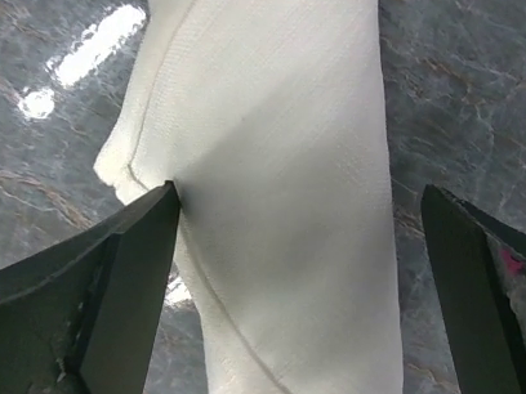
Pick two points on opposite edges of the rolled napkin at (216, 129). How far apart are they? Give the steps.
Actual size ≈ 8.3 cm
Edges: (109, 136), (384, 119)
Size in the image = sqrt((384 - 109)^2 + (136 - 119)^2) = 276 px
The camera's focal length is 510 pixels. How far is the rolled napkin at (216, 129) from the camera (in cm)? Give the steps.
Distance = focal length * actual size / size in the image = 510 * 8.3 / 276 = 15.3 cm
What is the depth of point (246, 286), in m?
0.150
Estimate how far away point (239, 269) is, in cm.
15.0
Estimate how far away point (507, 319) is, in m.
0.089
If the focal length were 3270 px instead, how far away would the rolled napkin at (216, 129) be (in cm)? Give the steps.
Distance = focal length * actual size / size in the image = 3270 * 8.3 / 276 = 98.3 cm
